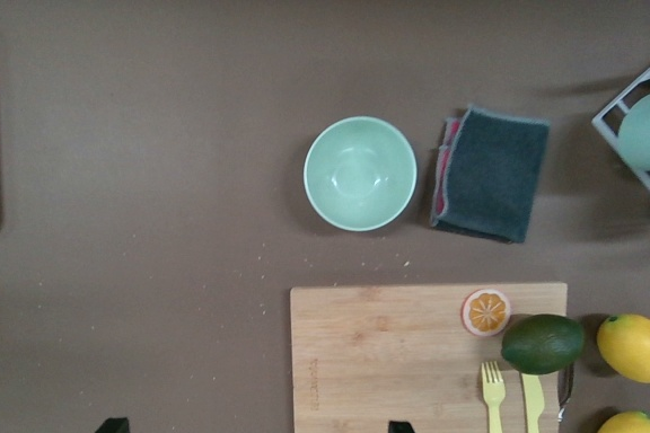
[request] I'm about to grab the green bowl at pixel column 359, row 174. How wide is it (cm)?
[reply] 12.1 cm
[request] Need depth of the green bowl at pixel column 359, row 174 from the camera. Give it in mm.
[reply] 501 mm
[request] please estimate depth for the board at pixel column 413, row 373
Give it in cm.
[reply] 53.3 cm
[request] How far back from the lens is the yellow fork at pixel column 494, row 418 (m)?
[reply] 0.533 m
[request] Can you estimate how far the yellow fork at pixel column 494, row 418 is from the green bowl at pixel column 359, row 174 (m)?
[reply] 0.341 m
